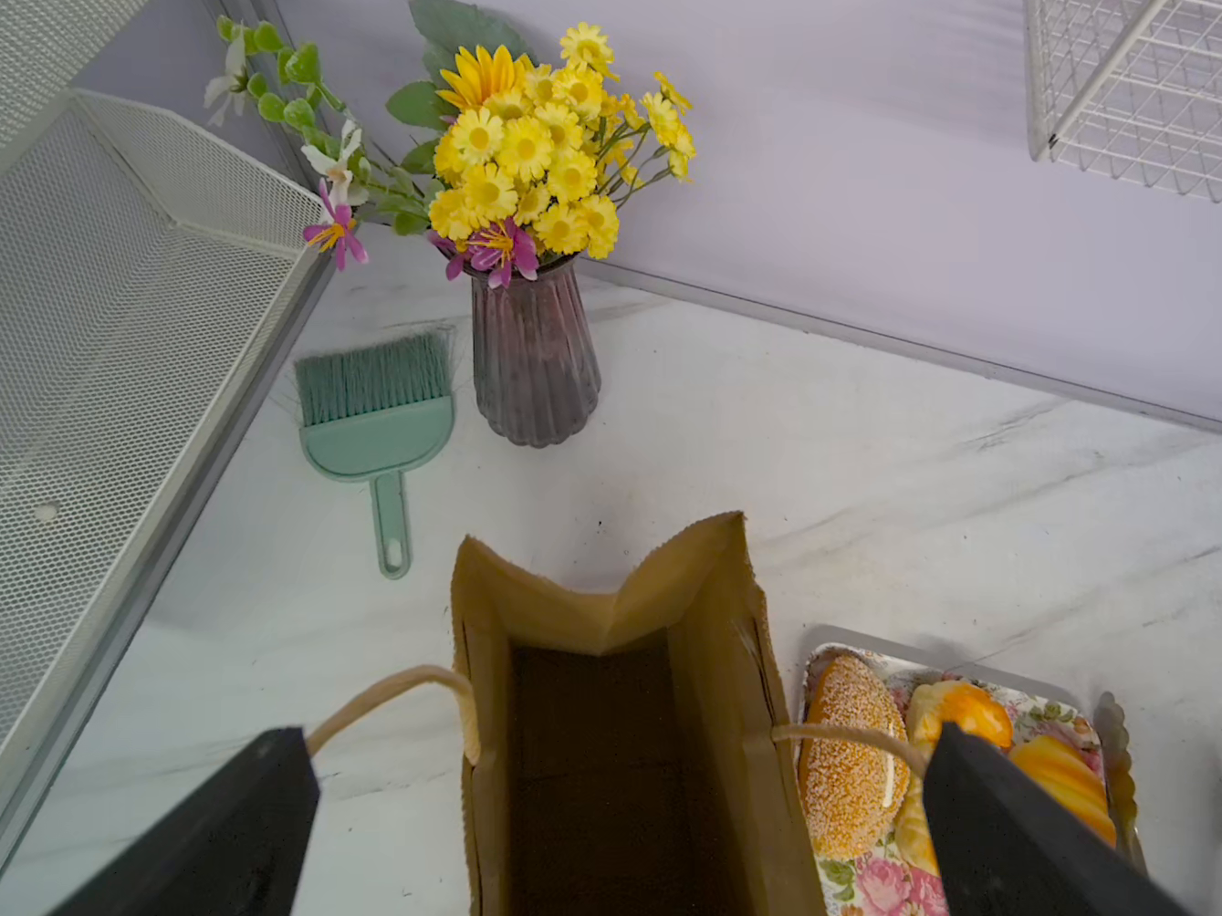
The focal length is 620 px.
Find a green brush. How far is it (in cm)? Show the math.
Location: (380, 412)
Endpoints: (369, 347), (393, 578)
Size in the image = √((393 − 369)² + (578 − 347)²) = 232 px
Physical size ≈ 19.0 cm
Depth = focal length × physical size / size in the image = 620 × 19.0 / 232 = 50.8 cm
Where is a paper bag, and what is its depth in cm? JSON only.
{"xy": [642, 865], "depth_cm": 38.6}
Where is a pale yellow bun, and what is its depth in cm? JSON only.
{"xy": [849, 777], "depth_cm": 39.4}
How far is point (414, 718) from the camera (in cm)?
42.4
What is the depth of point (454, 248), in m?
0.33
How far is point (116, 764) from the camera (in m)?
0.40
